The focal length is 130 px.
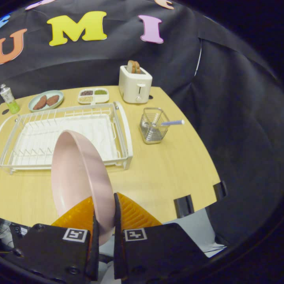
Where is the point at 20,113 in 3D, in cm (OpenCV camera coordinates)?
(-60.3, -18.8, 41.1)

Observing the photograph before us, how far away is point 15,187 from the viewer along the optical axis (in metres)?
0.208

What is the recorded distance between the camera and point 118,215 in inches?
3.31

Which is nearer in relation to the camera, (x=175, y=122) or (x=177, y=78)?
(x=175, y=122)

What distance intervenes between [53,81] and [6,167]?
2.224 ft

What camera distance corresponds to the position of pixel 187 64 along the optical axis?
77.3 centimetres

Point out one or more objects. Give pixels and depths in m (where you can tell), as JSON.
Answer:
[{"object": "small green bottle", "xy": [9, 98], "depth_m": 0.318}, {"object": "white toaster", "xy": [135, 83], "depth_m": 0.503}, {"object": "pale pink plate", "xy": [79, 173], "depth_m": 0.186}, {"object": "blue-and-white striped handle", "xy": [172, 123], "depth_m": 0.380}, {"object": "white wire dish rack", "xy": [38, 139]}, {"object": "wooden table", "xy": [167, 173], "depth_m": 0.375}]

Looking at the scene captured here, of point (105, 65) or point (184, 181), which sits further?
point (105, 65)

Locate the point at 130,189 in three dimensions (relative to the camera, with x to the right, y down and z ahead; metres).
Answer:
(-0.025, 0.142, 0.316)

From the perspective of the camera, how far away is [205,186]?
36.8 cm

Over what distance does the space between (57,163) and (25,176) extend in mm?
210

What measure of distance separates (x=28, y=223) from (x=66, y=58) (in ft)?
3.002

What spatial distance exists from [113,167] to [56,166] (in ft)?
0.573

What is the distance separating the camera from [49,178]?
27.3 centimetres

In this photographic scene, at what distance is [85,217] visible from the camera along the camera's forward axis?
78 mm

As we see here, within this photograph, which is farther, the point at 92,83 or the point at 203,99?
the point at 203,99

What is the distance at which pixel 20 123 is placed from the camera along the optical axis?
34.0 cm

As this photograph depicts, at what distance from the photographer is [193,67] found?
80.1 centimetres
